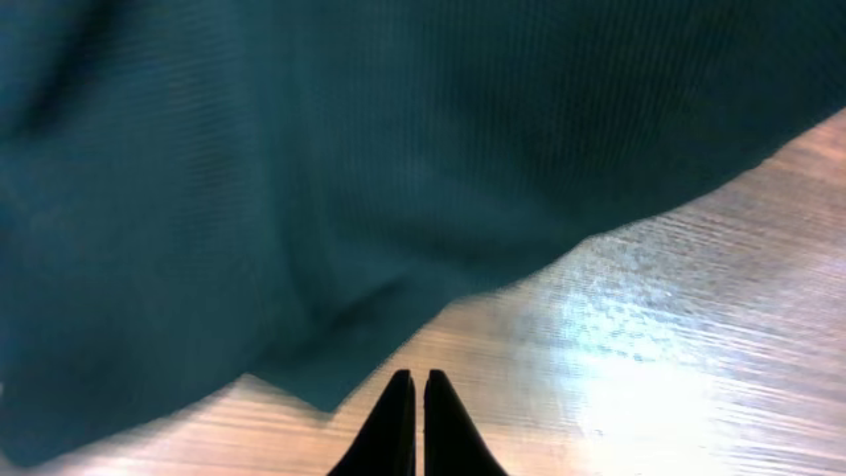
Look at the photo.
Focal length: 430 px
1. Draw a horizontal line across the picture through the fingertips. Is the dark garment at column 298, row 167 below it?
No.
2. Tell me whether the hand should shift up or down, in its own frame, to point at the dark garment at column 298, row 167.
Move the gripper up.
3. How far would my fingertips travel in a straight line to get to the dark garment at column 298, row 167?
Around 7cm, I'd say.
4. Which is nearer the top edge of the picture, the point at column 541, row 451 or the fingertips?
The fingertips are closer to the top edge than the point at column 541, row 451.
